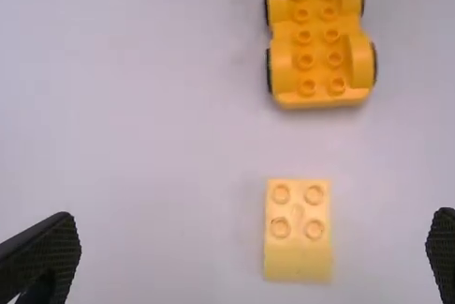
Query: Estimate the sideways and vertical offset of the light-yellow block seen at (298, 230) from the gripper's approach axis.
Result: right: 0.8 in and down: 2.3 in
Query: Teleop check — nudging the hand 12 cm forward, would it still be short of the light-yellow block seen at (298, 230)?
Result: nope
